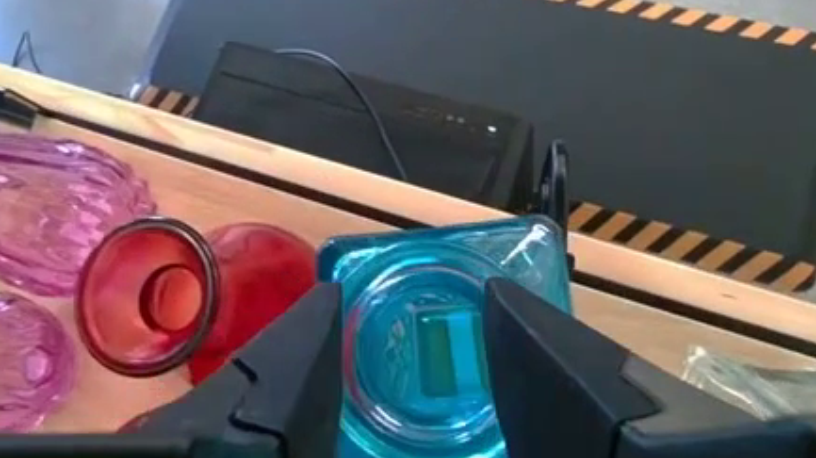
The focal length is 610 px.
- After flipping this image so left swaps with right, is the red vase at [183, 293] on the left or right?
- right
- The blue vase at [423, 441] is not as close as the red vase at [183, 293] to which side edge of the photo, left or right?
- left
